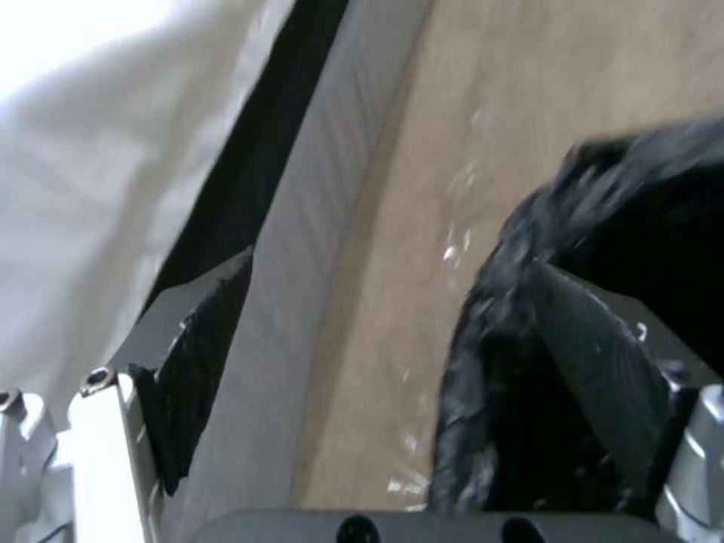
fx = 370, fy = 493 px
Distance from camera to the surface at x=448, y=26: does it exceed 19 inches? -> Yes
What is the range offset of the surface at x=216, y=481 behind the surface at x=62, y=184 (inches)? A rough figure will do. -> 7 inches
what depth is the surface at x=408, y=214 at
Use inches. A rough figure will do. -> 23 inches
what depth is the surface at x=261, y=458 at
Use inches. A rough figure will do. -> 17 inches
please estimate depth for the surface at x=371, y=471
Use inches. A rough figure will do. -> 18 inches
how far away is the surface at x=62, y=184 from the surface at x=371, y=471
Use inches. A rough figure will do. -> 15 inches
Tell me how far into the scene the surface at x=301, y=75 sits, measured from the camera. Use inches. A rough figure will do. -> 18 inches
